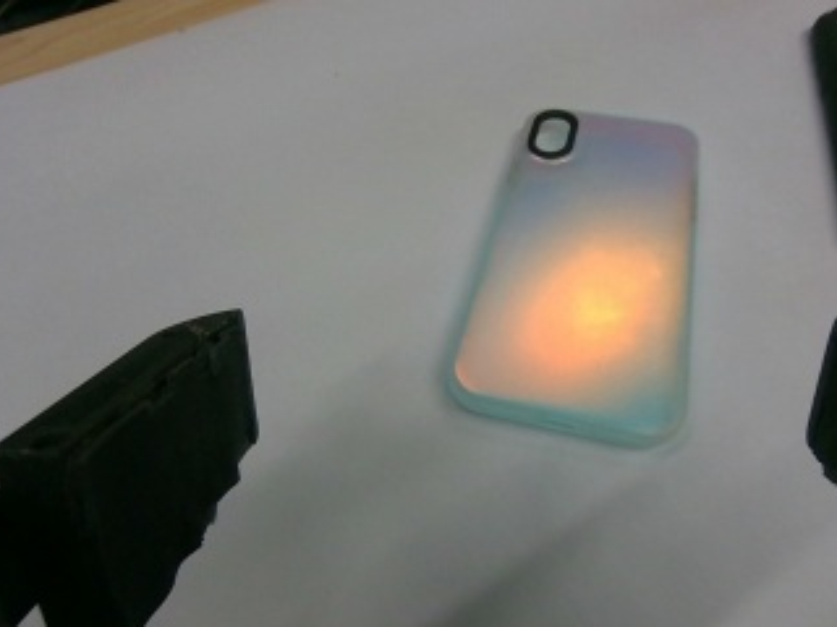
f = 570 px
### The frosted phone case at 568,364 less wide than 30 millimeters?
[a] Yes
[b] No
[b] No

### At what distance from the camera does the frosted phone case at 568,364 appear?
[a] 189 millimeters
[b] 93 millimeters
[a] 189 millimeters

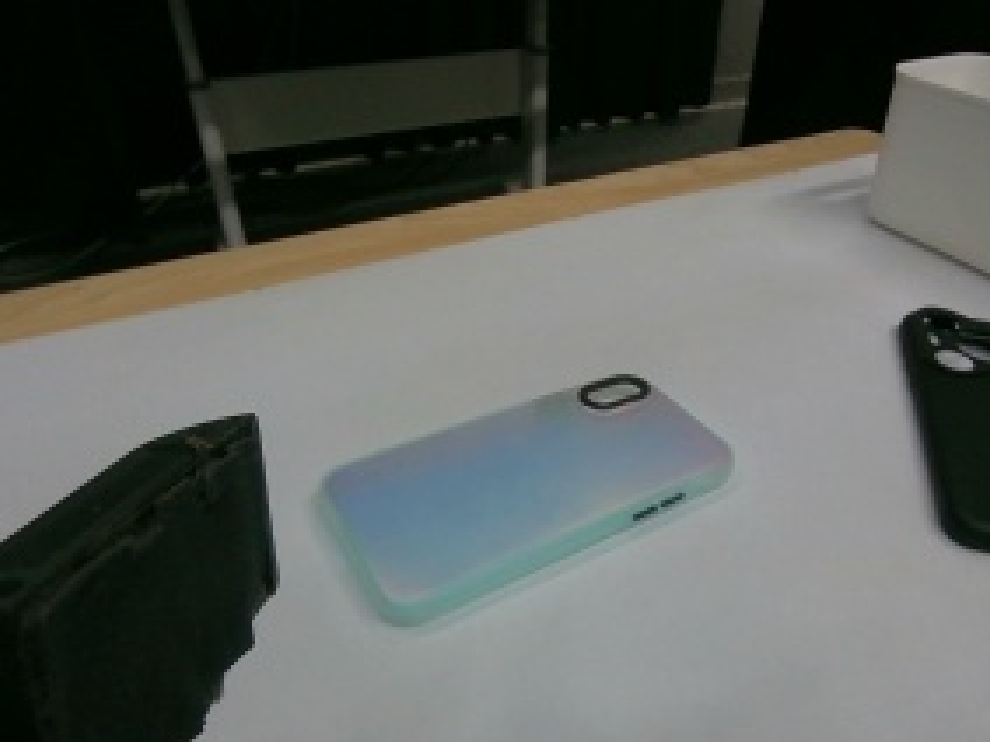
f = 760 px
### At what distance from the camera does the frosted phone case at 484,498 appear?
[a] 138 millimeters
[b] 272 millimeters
[b] 272 millimeters

